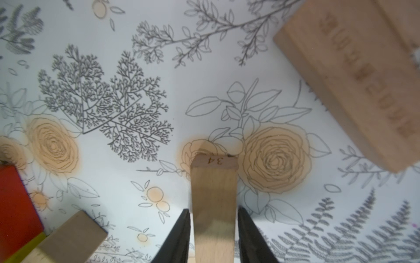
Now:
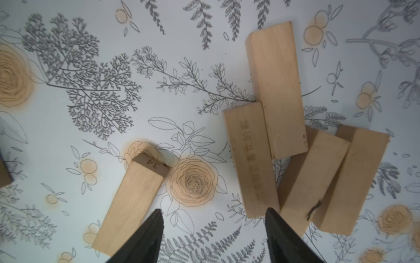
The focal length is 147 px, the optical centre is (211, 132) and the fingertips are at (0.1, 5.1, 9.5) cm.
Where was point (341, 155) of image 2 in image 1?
out of view
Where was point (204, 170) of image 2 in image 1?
[283, 137]
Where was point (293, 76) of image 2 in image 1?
out of view
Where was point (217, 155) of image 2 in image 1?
[292, 108]
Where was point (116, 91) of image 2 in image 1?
[138, 101]
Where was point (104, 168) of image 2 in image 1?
[169, 189]
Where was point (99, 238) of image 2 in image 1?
[199, 261]
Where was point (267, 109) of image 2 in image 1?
out of view
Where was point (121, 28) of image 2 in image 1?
[106, 23]
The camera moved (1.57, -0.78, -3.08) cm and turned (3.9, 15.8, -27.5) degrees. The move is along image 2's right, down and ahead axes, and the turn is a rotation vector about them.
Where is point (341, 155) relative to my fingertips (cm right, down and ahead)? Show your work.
Match in image 1: out of view, so can't triangulate
Estimated depth ≈ 10.5 cm
Right of the camera = (x − centre x) × depth / focal length = (341 − 211) × 10.5 / 147 = 9.3 cm
Down from the camera = (y − centre y) × depth / focal length = (155 − 132) × 10.5 / 147 = 1.6 cm
From the fingertips = (right, down, depth) − fingertips = (9.3, 1.6, 10.5) − (0.1, 5.1, 9.5) = (9.2, -3.5, 1.0) cm
Between the fingers? no
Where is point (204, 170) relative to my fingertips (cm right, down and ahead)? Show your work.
Match in image 1: (283, 137)
Lens distortion: small
Corrected for the turn = (283, 137) rotated by (-3.9, -15.8, 27.5) degrees = (228, 167)
Parallax in x = 228 − 204 = 24 px
Pixels from centre = 228 − 211 = 17 px
Depth = (focal length × move right − pixels from centre × move ahead) / parallax = (147 × 1.57 − 17 × (-3.08)) / 24 = (230.79 − (-52.36)) / 24 = 283.15 / 24 = 11.8 cm
Right of the camera ≈ -0.6 cm
Down from the camera ≈ 2.9 cm
From the fingertips = (right, down, depth) − fingertips = (-0.6, 2.9, 11.8) − (0.1, 5.1, 9.5) = (-0.7, -2.2, 2.3) cm
Between the fingers? no
